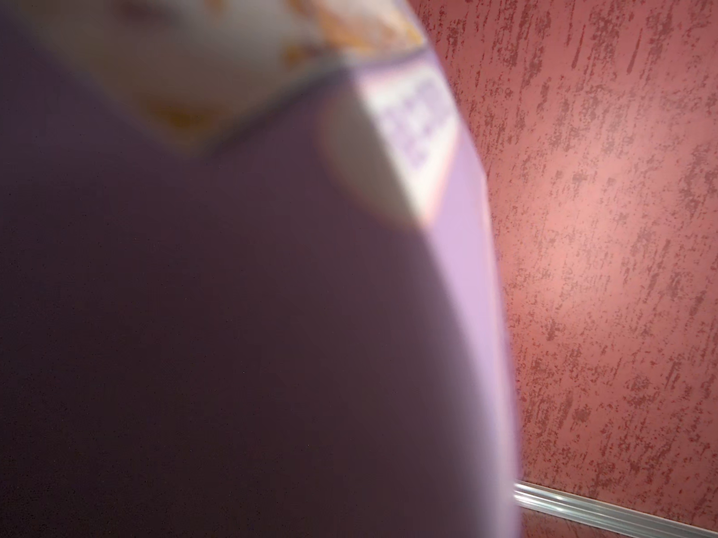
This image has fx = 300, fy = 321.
- the spot at x=624, y=167 depth estimate: 51.3 centimeters.
- the spot at x=589, y=411 / the spot at x=676, y=304 distance: 25.7 centimeters.
- distance from camera to the spot at x=622, y=94: 49.2 centimeters.
- the spot at x=508, y=110 camera distance: 53.9 centimeters.
- the spot at x=622, y=94 ↔ the spot at x=642, y=383 distance: 51.3 centimeters.
